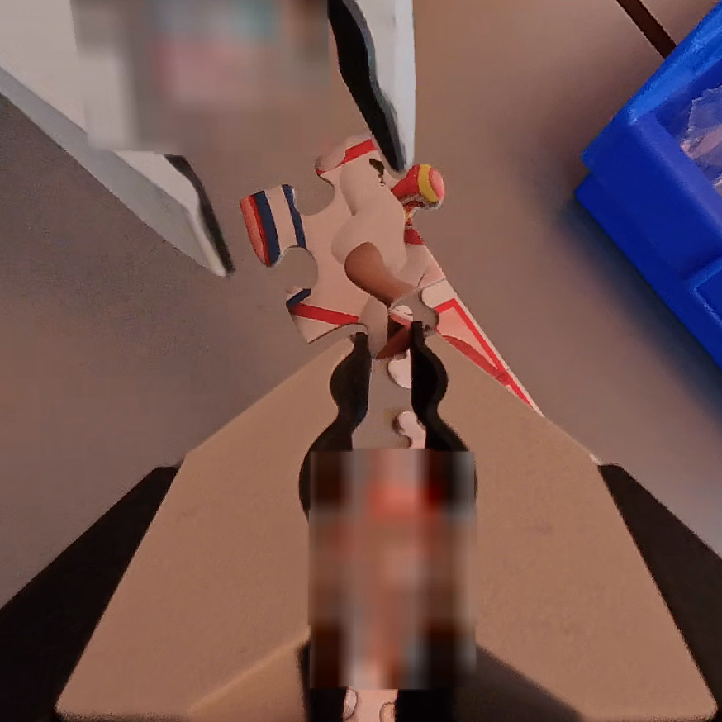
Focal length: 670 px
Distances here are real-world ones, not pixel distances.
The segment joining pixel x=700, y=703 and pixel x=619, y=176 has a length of 219 mm.
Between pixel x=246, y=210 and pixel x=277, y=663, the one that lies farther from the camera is pixel x=246, y=210.
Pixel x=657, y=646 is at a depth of 67 mm.
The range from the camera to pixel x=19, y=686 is 65 mm.
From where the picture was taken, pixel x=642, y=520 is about 83 mm away.
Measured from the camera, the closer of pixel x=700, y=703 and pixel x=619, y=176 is pixel x=700, y=703.
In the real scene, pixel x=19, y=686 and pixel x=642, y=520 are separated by 73 mm, point to point.
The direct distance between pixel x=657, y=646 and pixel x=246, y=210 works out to 121 mm.
